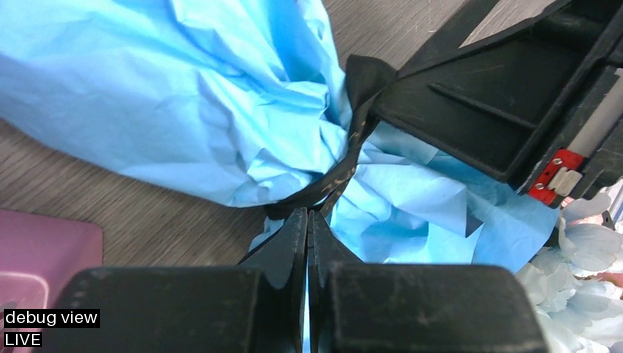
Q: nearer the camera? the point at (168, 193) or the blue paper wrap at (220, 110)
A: the blue paper wrap at (220, 110)
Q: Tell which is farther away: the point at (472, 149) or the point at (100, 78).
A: the point at (472, 149)
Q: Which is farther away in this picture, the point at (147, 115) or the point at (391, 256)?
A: the point at (391, 256)
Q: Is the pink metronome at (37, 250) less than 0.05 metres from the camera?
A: no
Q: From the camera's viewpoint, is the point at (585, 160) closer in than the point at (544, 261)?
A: yes
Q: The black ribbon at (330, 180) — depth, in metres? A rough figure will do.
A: about 0.14 metres
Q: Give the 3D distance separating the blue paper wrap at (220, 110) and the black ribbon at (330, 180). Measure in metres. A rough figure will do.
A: about 0.05 metres
